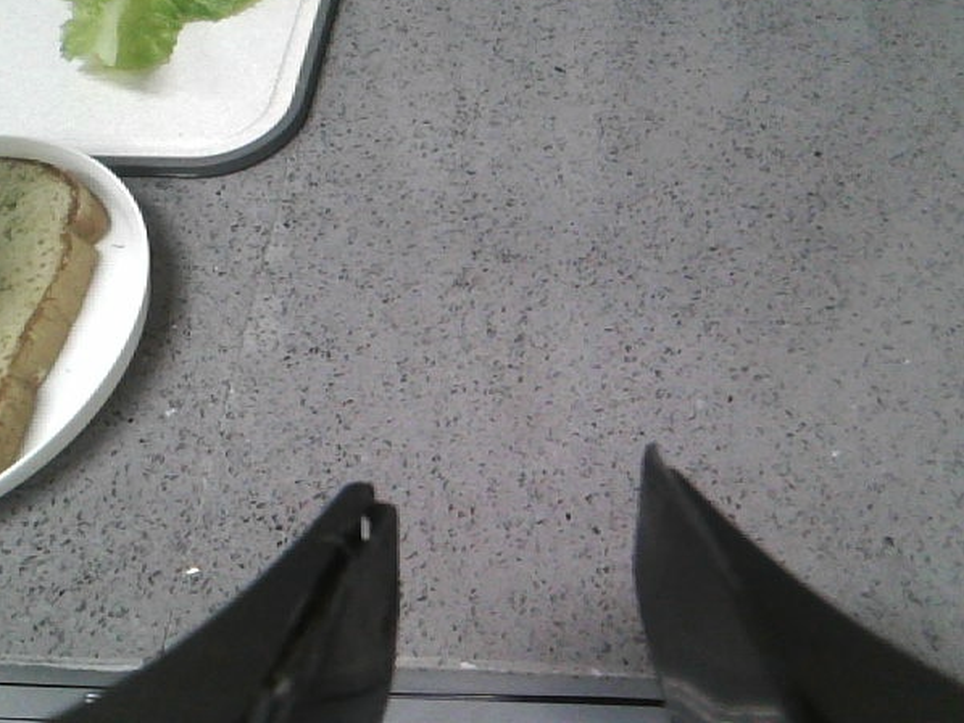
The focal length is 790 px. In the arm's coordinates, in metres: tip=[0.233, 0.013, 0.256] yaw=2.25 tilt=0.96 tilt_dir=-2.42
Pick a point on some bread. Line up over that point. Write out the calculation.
Bread: at (44, 219)
Going straight down, the gripper lands at: (549, 706)
Offset right in the image ~ -0.191 m
Offset up in the image ~ 0.176 m
Image right, in the arm's axes = (cos(yaw), sin(yaw)) = (cos(2.25), sin(2.25)) = (-0.628, 0.778)
Image up, in the arm's axes = (-sin(yaw), cos(yaw)) = (-0.778, -0.628)
Move = offset right * image right + offset up * image up = -0.191 * (-0.628, 0.778) + 0.176 * (-0.778, -0.628) = (-0.017, -0.259) m
Target = tip + move = (0.233, 0.013) + (-0.017, -0.259) = (0.216, -0.246) m
Distance to move = sqrt((-0.017)**2 + (-0.259)**2) = 0.260 m
Lined up before moving (within 0.02 m)? 0.260 >= 0.02, so no
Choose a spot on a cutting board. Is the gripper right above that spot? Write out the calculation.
Cutting board: at (231, 95)
Going straight down, the gripper lands at: (549, 706)
Offset right in the image ~ -0.137 m
Offset up in the image ~ 0.265 m
Image right, in the arm's axes = (cos(yaw), sin(yaw)) = (cos(2.25), sin(2.25)) = (-0.628, 0.778)
Image up, in the arm's axes = (-sin(yaw), cos(yaw)) = (-0.778, -0.628)
Move = offset right * image right + offset up * image up = -0.137 * (-0.628, 0.778) + 0.265 * (-0.778, -0.628) = (-0.120, -0.273) m
Target = tip + move = (0.233, 0.013) + (-0.120, -0.273) = (0.113, -0.260) m
Distance to move = sqrt((-0.120)**2 + (-0.273)**2) = 0.298 m
Lined up (within 0.02 m)? 0.298 >= 0.02, so no
